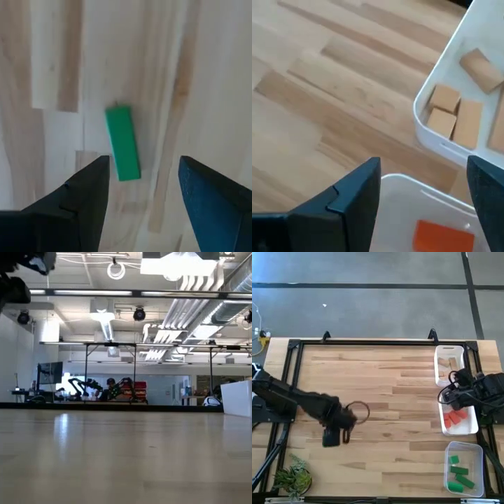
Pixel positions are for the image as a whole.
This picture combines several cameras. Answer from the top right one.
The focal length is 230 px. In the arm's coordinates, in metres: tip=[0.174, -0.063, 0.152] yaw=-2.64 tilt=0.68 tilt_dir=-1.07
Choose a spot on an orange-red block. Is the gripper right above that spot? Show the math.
Orange-red block: at (446, 235)
Spot straight below the gripper: (415, 186)
Gap right in the picture ≈ 0.033 m
Gap up in the picture ≈ -0.051 m
Picture right, in the arm's axes = (cos(yaw), sin(yaw)) = (cos(-2.64), sin(-2.64)) = (-0.877, -0.481)
Picture up, in the arm's axes = (-sin(yaw), cos(yaw)) = (0.481, -0.877)
Move = gap right × picture right + gap up × picture up = 0.033 × (-0.877, -0.481) + (-0.051) × (0.481, -0.877) = (-0.053, 0.029) m
Target = tip + move = (0.174, -0.063) + (-0.053, 0.029) = (0.121, -0.034) m
Distance to move = √((-0.053)² + 0.029²) = 0.060 m
Lined up (within 0.02 m)? 0.060 ≥ 0.02, so no
